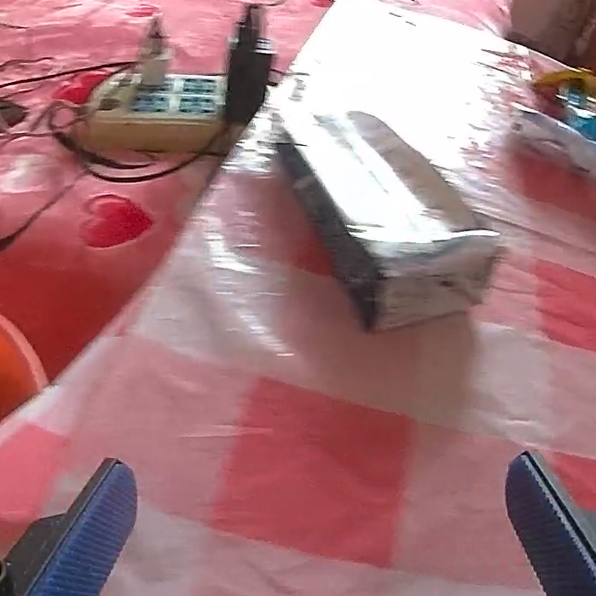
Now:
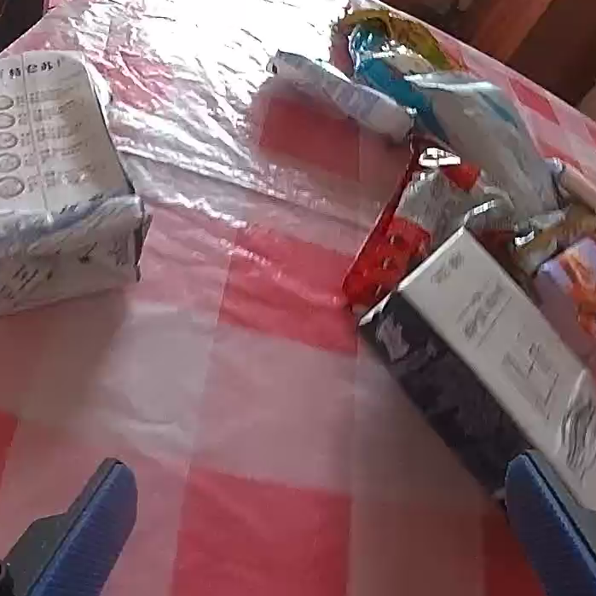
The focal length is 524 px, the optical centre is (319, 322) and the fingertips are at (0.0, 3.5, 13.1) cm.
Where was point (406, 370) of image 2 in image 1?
out of view
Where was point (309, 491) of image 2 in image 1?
out of view
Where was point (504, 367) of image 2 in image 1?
out of view
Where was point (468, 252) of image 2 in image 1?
out of view
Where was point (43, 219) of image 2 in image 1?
[424, 246]
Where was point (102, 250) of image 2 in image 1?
[463, 276]
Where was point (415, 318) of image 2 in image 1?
out of view
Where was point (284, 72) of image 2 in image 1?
[527, 129]
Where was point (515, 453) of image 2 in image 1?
out of view
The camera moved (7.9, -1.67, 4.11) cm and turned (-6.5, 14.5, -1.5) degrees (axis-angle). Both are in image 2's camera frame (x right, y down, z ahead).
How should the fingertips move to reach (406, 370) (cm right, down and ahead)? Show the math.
Same point in image 1: out of view, so can't triangulate
Estimated depth ≈ 18.6 cm
Right of the camera = (x − centre x) × depth ÷ focal length = (406 − 319) × 18.6 ÷ 524 = 3.1 cm
Down from the camera = (y − centre y) × depth ÷ focal length = (370 − 322) × 18.6 ÷ 524 = 1.7 cm
From the fingertips = (right, down, depth) − fingertips = (3.1, 1.7, 18.6) − (0.0, 3.5, 13.1) = (3.1, -1.8, 5.5) cm
Between the fingers? no
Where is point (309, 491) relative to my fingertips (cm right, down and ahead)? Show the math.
Same point in image 1: out of view, so can't triangulate
Estimated depth ≈ 16.9 cm
Right of the camera ≈ -0.3 cm
Down from the camera ≈ 5.7 cm
From the fingertips = (right, down, depth) − fingertips = (-0.3, 5.7, 16.9) − (0.0, 3.5, 13.1) = (-0.3, 2.2, 3.8) cm
Between the fingers? no
